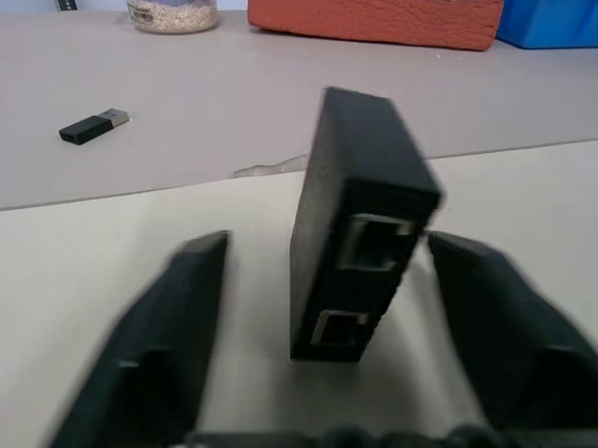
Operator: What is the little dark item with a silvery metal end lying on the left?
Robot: It is a USB device, such as an adapter or a flash drive.
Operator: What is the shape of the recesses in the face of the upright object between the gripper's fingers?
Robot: Roughly square or rectangular
Operator: How far away from the viewer does the spot at (x=412, y=164) sit?
Robot: 67 mm, roughly.
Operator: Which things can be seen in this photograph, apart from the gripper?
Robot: A black block with two recesses, a small USB device, a container of pale granules, a red block and part of a blue object are visible.
